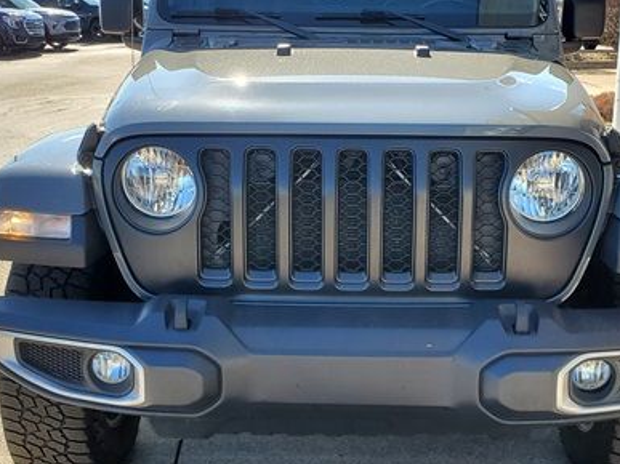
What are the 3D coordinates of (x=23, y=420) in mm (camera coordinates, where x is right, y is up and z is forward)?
(-907, -595, 2914)

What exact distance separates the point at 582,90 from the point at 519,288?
2.78ft

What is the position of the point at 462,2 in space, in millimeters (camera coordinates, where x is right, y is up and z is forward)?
(626, 946, 3650)

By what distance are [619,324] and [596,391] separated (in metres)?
0.20

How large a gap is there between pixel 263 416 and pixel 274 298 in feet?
1.08

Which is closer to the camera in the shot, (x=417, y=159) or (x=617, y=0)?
(x=417, y=159)

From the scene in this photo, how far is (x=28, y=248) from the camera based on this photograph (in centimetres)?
262

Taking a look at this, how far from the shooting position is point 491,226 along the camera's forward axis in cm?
255

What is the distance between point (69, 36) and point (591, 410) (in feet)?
81.0

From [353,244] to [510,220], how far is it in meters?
0.45

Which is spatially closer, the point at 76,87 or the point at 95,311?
the point at 95,311

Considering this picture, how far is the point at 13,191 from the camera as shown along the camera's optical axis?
265cm

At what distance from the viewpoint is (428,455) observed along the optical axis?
3360 mm

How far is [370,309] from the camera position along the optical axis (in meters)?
2.51

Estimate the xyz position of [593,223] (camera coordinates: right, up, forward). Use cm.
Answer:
(81, 2, 253)

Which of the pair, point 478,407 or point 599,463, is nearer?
point 478,407

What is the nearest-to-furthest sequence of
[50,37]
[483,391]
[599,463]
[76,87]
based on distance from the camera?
1. [483,391]
2. [599,463]
3. [76,87]
4. [50,37]

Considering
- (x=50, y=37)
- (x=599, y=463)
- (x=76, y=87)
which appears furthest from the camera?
(x=50, y=37)

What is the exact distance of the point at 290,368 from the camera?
2375mm

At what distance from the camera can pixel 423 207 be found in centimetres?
247

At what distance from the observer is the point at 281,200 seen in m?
2.48

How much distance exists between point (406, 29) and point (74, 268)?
166cm

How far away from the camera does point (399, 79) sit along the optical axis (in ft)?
9.28
